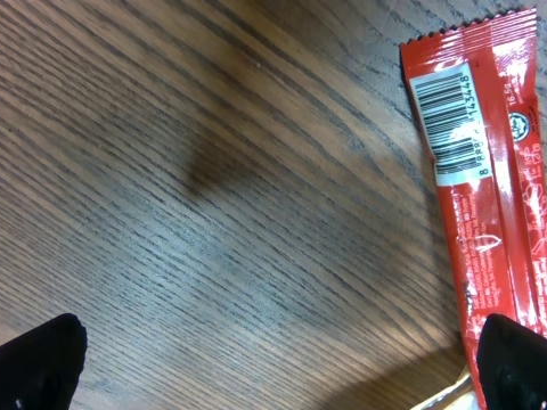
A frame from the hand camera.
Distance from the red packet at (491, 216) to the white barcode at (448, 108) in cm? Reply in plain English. About 3.5 cm.
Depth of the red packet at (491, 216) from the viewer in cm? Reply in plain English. Somewhere near 10.9 cm.
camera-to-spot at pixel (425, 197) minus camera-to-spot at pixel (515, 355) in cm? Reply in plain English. It's 4.6 cm farther away.
